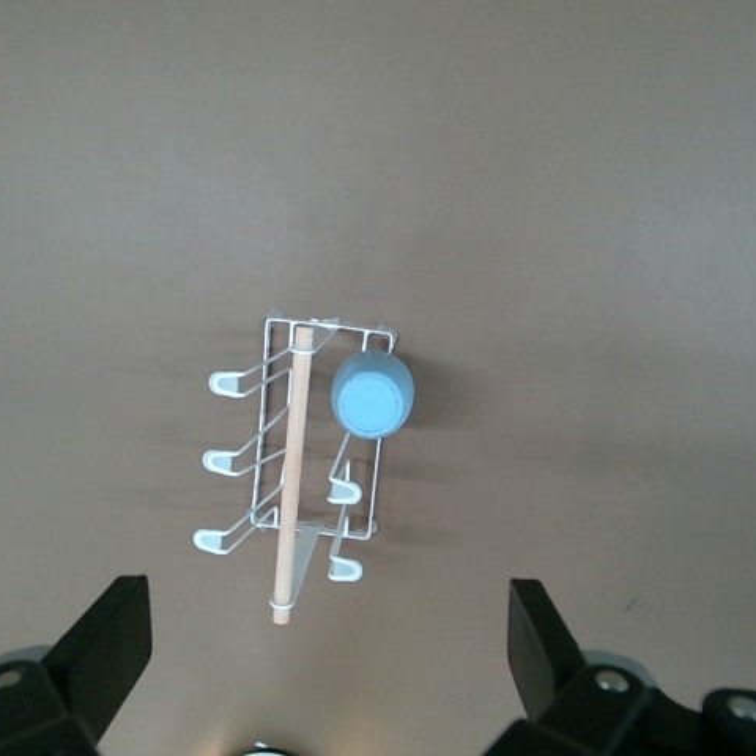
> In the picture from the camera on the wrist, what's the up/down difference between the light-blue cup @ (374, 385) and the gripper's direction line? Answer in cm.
up by 3.4 centimetres
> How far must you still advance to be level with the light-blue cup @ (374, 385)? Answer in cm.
32.2 centimetres
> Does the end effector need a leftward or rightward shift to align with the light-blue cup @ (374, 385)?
right
